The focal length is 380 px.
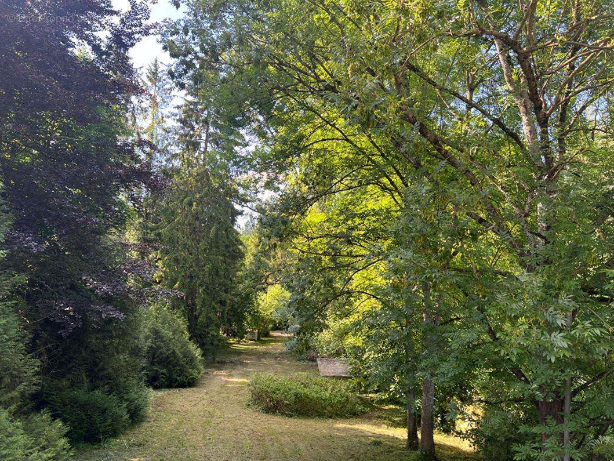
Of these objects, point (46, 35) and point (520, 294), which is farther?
point (46, 35)

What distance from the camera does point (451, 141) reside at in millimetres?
4108

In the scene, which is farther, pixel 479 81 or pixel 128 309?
pixel 128 309

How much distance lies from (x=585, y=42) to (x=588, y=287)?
335 cm

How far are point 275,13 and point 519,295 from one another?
4.39 meters

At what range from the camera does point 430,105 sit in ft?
18.2

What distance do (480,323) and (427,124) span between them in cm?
283

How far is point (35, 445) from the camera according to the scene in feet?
16.9

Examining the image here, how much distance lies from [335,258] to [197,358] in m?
8.78

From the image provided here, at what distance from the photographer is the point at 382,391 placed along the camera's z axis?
22.7 feet

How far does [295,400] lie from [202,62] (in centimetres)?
824

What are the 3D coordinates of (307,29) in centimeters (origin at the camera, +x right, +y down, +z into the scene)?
(1, -258, 489)

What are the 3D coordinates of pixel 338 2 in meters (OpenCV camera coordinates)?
(0.39, -2.82, 4.70)

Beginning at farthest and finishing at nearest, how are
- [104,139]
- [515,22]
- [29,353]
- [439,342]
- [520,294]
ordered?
[104,139]
[29,353]
[515,22]
[439,342]
[520,294]

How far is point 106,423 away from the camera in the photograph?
6.90m

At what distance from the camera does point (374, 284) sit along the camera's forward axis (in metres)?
7.32

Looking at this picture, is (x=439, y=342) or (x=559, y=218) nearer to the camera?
(x=559, y=218)

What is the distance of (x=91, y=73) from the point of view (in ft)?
24.7

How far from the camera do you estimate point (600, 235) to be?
3.30 meters

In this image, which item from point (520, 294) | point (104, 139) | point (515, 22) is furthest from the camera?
point (104, 139)

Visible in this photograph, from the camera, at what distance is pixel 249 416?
9313 mm

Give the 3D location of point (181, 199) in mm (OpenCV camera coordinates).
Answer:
(-6031, -1474, 18235)

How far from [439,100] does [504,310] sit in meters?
3.43
